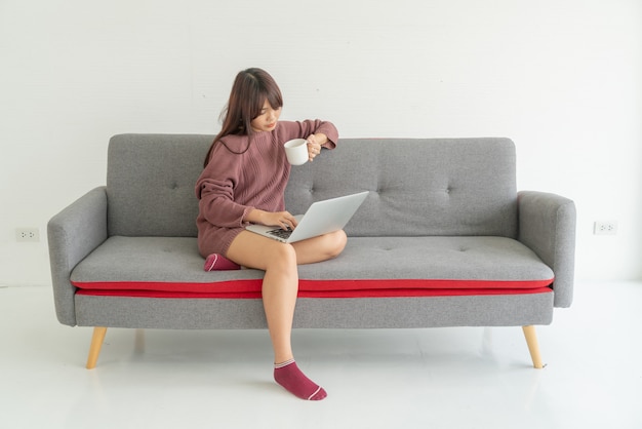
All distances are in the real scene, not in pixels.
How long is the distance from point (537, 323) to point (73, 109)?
93.2 inches

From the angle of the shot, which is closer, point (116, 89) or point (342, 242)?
point (342, 242)

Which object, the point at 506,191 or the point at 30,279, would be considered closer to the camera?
the point at 506,191

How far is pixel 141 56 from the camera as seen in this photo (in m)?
3.19

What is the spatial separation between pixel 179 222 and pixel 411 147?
1035 mm

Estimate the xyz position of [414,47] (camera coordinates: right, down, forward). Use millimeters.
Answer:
(457, -811, 3201)

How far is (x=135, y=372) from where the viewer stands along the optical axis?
2.40 m

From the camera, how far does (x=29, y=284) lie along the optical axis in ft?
11.2

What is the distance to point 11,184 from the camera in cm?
331

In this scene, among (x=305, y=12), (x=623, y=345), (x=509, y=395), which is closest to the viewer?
(x=509, y=395)

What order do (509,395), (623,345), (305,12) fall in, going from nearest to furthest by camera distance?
(509,395) < (623,345) < (305,12)

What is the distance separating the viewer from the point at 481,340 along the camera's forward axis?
268 cm

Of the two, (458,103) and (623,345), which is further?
(458,103)

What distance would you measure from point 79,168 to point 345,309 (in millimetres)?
1736

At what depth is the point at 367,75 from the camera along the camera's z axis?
10.6 feet

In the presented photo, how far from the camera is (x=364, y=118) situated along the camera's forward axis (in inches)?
128

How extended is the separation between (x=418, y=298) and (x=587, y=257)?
5.06ft

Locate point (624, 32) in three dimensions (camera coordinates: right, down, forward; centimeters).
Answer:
(148, -89, 321)

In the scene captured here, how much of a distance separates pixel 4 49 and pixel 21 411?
1.86 metres

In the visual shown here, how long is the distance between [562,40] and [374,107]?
97cm

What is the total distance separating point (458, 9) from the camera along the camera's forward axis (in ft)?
10.4

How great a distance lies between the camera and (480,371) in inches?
94.3

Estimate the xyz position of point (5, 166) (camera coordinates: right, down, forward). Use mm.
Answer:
(-1579, -239, 3291)
